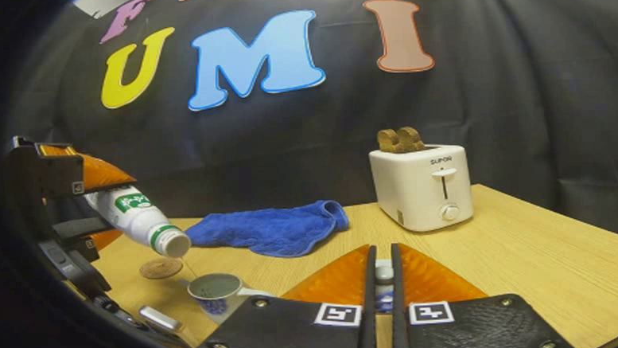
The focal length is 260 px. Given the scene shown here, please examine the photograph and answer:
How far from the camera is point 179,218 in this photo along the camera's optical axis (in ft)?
2.280

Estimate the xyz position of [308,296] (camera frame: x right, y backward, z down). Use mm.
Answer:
(-3, -91, 55)

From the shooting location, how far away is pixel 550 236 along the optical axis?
0.213 meters

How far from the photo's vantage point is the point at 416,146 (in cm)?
41.2

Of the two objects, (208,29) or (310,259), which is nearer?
(310,259)

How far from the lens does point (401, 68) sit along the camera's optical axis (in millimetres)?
543

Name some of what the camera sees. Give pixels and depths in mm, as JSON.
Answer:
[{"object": "lid", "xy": [383, 273], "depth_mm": 107}]

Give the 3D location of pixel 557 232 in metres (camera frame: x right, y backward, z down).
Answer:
(0.326, -0.211, 0.105)

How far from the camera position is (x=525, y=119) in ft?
1.303

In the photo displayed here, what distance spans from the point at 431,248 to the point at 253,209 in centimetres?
47.1

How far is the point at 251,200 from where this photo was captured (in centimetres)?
65.4

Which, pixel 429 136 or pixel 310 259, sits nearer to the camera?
pixel 310 259

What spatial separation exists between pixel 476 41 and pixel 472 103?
7.74 inches

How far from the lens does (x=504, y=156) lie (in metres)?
0.473

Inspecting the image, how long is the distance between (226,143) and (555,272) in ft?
2.264

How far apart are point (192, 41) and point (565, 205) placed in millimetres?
1087

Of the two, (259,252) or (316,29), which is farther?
(316,29)

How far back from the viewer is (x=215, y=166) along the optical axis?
640mm
